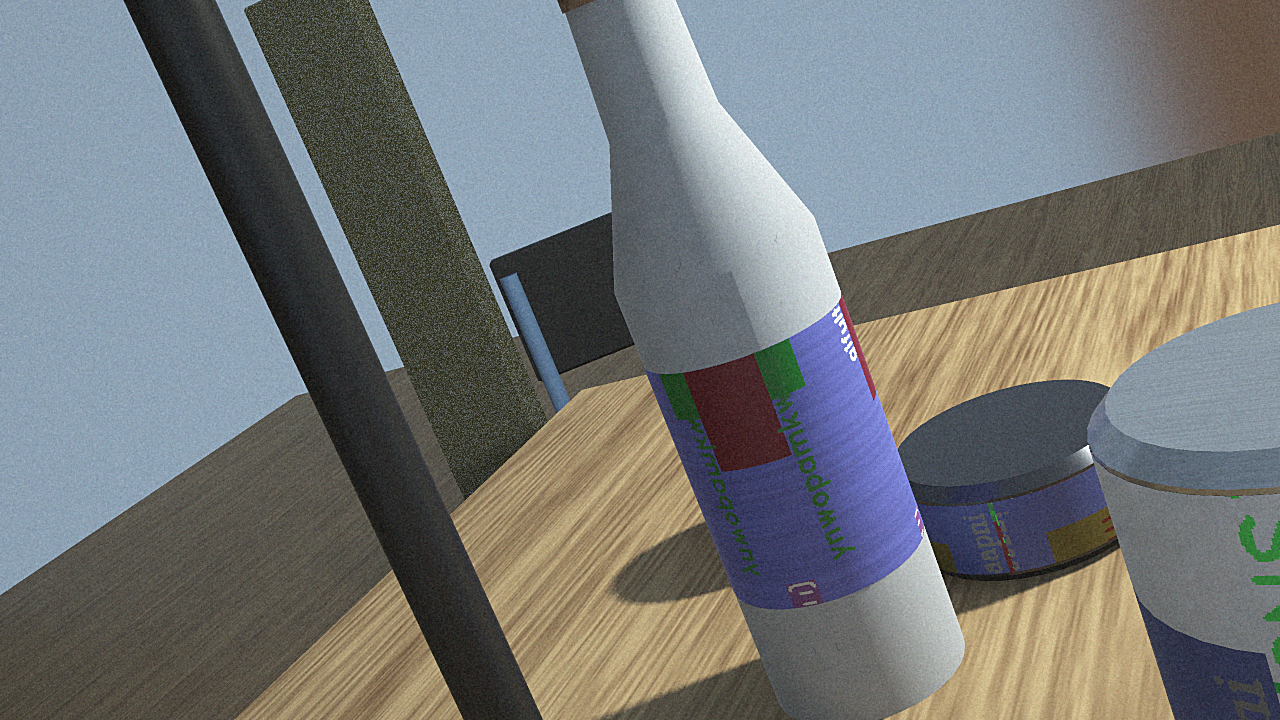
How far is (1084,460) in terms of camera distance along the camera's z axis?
411 millimetres

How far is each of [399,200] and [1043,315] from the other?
8.987 ft

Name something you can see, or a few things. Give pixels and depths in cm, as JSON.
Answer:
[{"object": "can", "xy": [1011, 482], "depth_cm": 41.3}]

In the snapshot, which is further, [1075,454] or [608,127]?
[1075,454]

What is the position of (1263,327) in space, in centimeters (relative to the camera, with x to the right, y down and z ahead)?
(10.6, -0.6, 22.7)

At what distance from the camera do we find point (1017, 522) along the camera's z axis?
0.414 meters

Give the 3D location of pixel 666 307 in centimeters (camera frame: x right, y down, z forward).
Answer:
(0.7, -1.4, 35.4)

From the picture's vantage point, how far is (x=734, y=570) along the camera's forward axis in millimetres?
386

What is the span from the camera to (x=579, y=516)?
63.0 cm

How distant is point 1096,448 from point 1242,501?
3.0 centimetres

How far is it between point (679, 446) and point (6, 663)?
4255mm

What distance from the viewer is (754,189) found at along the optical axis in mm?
354

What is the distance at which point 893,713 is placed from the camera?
1.250 feet

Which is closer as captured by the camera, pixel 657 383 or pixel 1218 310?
pixel 657 383

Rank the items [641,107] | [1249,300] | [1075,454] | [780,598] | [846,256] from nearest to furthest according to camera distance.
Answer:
[641,107] → [780,598] → [1075,454] → [1249,300] → [846,256]

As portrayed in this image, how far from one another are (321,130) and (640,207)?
10.008 ft

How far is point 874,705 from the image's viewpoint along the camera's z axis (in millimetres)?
380

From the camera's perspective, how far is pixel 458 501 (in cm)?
387.7
